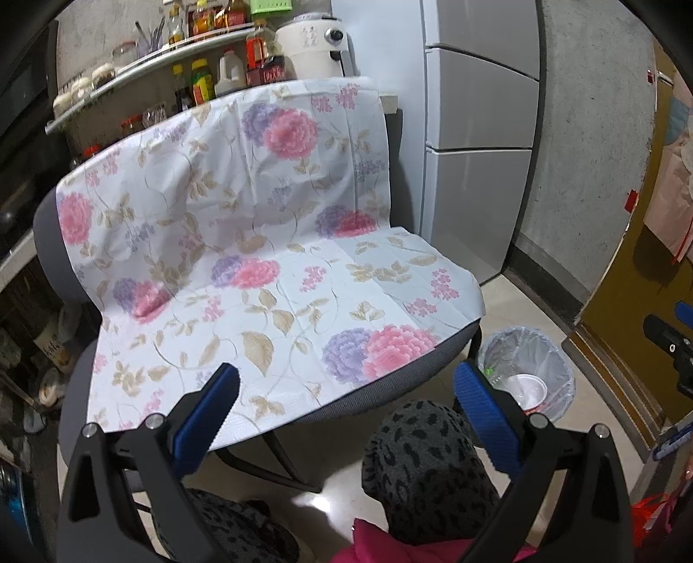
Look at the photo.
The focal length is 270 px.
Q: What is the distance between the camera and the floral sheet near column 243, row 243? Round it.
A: ~0.53 m.
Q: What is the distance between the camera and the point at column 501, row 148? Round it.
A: ~0.63 m.
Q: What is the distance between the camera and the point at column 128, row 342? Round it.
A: ~0.40 m.
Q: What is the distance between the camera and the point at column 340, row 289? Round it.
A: ~0.46 m.
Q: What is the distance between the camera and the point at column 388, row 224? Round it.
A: ~0.64 m.
